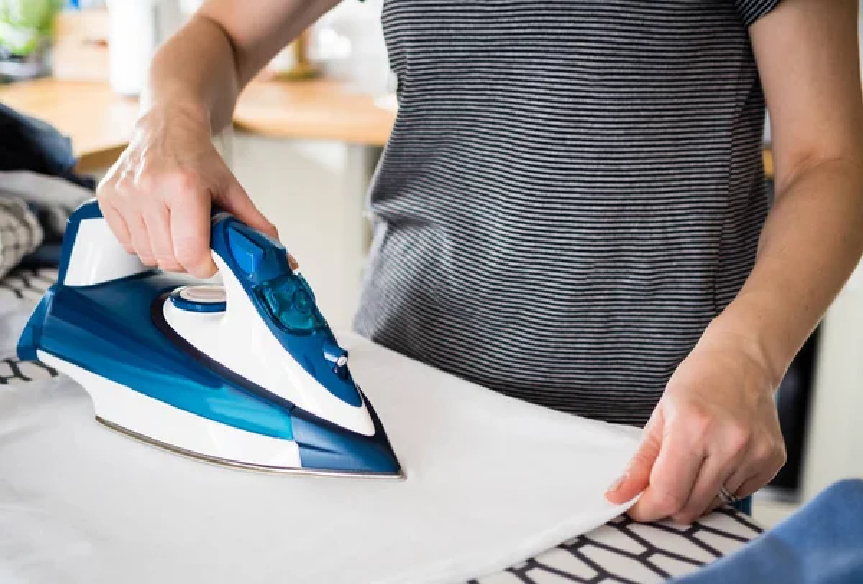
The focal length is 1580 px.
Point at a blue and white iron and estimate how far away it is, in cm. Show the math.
Position in the image: (209, 354)
Opposite edges: (56, 285), (399, 466)
Span in pixels = √((399 − 56)² + (466 − 285)²) = 388 px
Physical span ≈ 25.5 cm
Depth = focal length × physical span / span in pixels = 1580 × 25.5 / 388 = 103.8 cm
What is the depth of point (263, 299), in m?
1.02
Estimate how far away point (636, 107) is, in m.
1.17
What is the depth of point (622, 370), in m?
1.23
